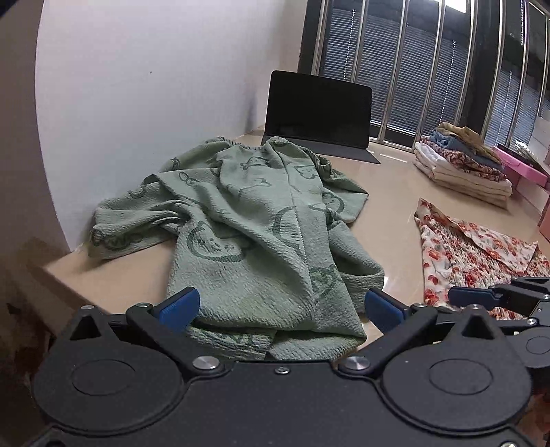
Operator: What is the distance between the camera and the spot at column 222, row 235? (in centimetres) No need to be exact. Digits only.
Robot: 23
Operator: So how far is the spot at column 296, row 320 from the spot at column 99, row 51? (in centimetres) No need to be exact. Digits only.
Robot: 30
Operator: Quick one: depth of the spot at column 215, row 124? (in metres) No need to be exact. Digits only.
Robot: 0.47
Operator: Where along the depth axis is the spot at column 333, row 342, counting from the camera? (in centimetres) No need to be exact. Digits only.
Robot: 15
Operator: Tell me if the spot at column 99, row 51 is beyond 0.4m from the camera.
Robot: No
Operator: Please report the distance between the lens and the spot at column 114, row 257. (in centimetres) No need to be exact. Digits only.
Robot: 20
